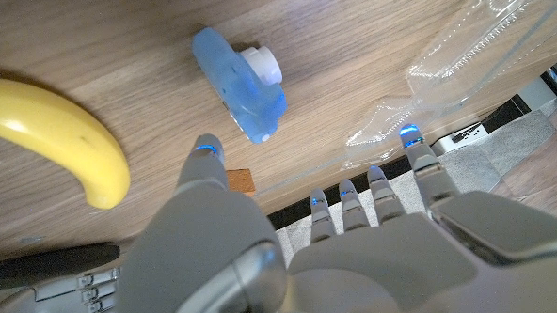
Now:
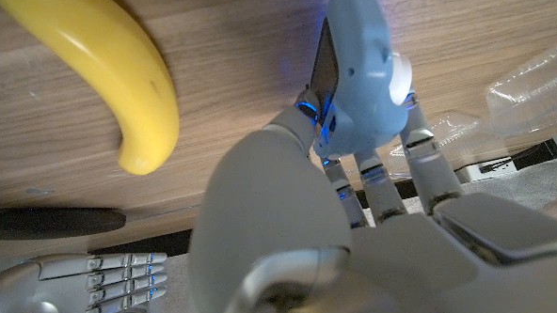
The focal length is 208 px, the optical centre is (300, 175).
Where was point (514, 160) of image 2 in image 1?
[483, 123]
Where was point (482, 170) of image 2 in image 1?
[454, 140]
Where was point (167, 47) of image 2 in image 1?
[95, 105]
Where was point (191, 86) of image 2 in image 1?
[129, 129]
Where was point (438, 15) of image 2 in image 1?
[315, 31]
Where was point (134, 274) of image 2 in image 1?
hidden
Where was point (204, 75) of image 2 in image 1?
[136, 118]
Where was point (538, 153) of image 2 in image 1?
[506, 112]
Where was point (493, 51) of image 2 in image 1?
[388, 44]
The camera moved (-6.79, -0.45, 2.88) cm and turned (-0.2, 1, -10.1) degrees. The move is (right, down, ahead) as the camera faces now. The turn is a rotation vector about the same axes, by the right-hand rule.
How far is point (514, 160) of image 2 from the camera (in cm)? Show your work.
Same point in image 1: (483, 123)
Lens distortion: small
Corrected for the turn = (483, 123) rotated by (0.2, -1, 10.1) degrees = (483, 155)
Parallax in x = 483 - 514 = -31 px
Pixels from centre = 483 - 300 = 183 px
Depth = (focal length * move right - pixels from centre * move ahead) / parallax = (208 * (-6.79) - 183 * 2.88) / (-31) = (-1412.32 - 527.04) / (-31) = -1939.36 / (-31) = 62.6 cm
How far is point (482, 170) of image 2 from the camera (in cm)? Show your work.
Same point in image 1: (454, 140)
Lens distortion: small
Corrected for the turn = (454, 140) rotated by (0.2, -1, 10.1) degrees = (452, 167)
Parallax in x = 452 - 482 = -30 px
Pixels from centre = 452 - 300 = 152 px
Depth = (focal length * move right - pixels from centre * move ahead) / parallax = (208 * (-6.79) - 152 * 2.88) / (-30) = (-1412.32 - 437.76) / (-30) = -1850.08 / (-30) = 61.7 cm
